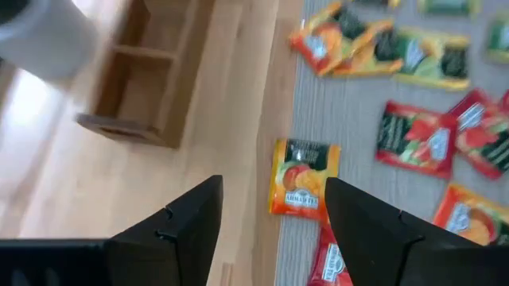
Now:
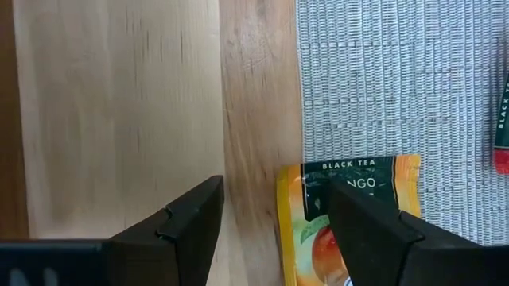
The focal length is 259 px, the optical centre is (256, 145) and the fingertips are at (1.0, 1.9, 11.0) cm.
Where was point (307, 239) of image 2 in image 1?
[282, 170]
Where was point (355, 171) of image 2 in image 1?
[310, 143]
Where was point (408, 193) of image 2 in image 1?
[334, 162]
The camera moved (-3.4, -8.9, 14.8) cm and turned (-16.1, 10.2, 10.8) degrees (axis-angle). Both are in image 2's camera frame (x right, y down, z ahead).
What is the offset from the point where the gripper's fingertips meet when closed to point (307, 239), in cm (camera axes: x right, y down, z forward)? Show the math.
Match in image 1: (282, 170)
Lens distortion: small
Corrected for the turn = (282, 170) rotated by (16.1, -10.2, -10.8) degrees = (233, 96)
Shift in y = 96 − 239 = -143 px
Pixels from centre = 96 − 145 = -49 px
Depth = (focal length × move down − pixels from centre × move ahead) / shift = (259 × (-8.9) − (-49) × 14.8) / (-143) = (-2305.1 − (-725.2)) / (-143) = -1579.9 / (-143) = 11.0 cm
Right of the camera = (x − centre x) × depth / focal length = (307 − 256) × 11.0 / 259 = 2.2 cm
Down from the camera = (y − centre y) × depth / focal length = (239 − 145) × 11.0 / 259 = 4.0 cm
Offset = (right, down, depth) − fingertips = (2.2, 4.0, 11.0) − (1.0, 1.9, 11.0) = (1.2, 2.1, 0.0) cm
Between the fingers? no
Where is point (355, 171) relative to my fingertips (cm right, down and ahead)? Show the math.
Match in image 1: (310, 143)
Lens distortion: small
Corrected for the turn = (310, 143) rotated by (16.1, -10.2, -10.8) degrees = (256, 63)
Shift in y = 63 − 171 = -108 px
Pixels from centre = 63 − 145 = -82 px
Depth = (focal length × move down − pixels from centre × move ahead) / shift = (259 × (-8.9) − (-82) × 14.8) / (-108) = (-2305.1 − (-1213.6)) / (-108) = -1091.5 / (-108) = 10.1 cm
Right of the camera = (x − centre x) × depth / focal length = (355 − 256) × 10.1 / 259 = 3.9 cm
Down from the camera = (y − centre y) × depth / focal length = (171 − 145) × 10.1 / 259 = 1.0 cm
Offset = (right, down, depth) − fingertips = (3.9, 1.0, 10.1) − (1.0, 1.9, 11.0) = (2.9, -0.9, -0.9) cm
Between the fingers? maybe
